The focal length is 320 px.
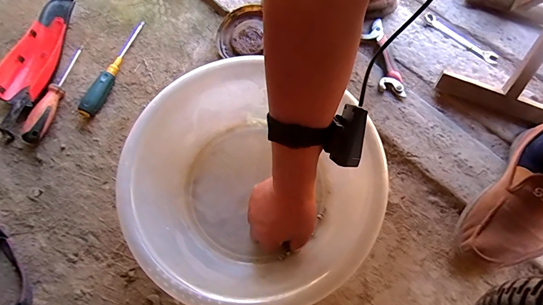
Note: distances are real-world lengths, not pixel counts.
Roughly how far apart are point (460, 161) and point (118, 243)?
546mm

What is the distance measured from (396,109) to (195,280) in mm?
406

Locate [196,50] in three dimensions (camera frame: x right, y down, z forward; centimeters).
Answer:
(-14.5, -19.7, 61.6)

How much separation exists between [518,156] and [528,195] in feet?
0.195

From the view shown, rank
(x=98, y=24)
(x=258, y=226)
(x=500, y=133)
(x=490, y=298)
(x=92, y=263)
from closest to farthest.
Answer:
(x=490, y=298) < (x=258, y=226) < (x=92, y=263) < (x=500, y=133) < (x=98, y=24)

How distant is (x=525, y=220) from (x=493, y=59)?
0.314 metres

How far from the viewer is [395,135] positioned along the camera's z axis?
521 millimetres

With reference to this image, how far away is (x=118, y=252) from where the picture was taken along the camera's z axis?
48.4 cm

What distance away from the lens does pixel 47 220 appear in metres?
0.505

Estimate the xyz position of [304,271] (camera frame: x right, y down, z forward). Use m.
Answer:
(0.042, 0.153, 0.409)

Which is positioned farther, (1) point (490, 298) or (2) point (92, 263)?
(2) point (92, 263)

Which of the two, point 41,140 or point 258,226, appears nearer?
point 258,226

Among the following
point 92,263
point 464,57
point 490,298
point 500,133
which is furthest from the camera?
point 464,57

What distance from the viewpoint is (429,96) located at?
21.21 inches

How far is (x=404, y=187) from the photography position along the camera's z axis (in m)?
0.500

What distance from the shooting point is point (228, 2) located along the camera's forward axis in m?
0.631

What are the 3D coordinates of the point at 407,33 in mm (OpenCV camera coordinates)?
(256, -224, 601)

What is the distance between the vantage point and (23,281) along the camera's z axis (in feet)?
1.536

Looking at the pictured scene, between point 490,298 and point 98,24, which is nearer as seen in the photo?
point 490,298

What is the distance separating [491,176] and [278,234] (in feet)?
1.154

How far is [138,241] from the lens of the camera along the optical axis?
0.388 m

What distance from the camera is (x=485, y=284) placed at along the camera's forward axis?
0.451m

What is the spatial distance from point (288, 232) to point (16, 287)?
1.355 ft
